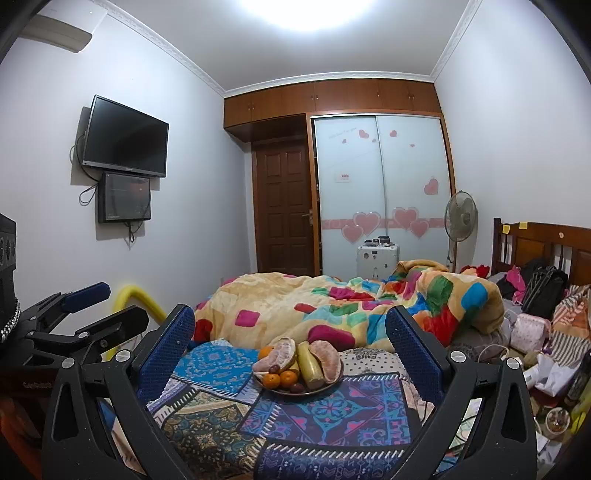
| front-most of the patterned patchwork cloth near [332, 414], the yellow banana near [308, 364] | patterned patchwork cloth |
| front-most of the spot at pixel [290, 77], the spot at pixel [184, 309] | spot at pixel [184, 309] |
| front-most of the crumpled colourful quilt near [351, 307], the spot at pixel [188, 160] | crumpled colourful quilt near [351, 307] |
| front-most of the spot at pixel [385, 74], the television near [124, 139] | television near [124, 139] |
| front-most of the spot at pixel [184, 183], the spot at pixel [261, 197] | spot at pixel [184, 183] |
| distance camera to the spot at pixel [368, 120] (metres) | 2.07 |
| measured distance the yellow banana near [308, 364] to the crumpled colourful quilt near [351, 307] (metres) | 0.55 |
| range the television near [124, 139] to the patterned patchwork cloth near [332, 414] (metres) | 1.62 |
